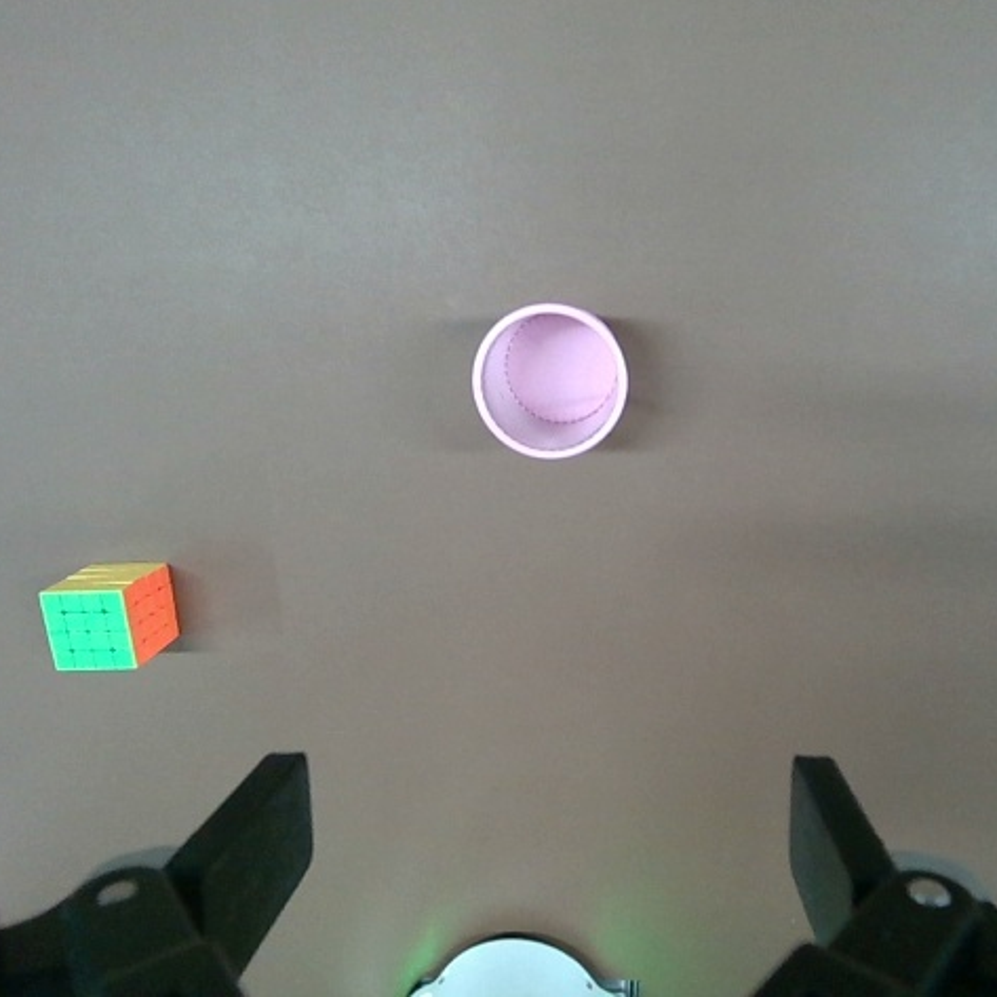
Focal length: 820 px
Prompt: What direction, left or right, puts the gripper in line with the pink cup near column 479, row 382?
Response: Left

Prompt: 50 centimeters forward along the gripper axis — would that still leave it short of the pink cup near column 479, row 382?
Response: No

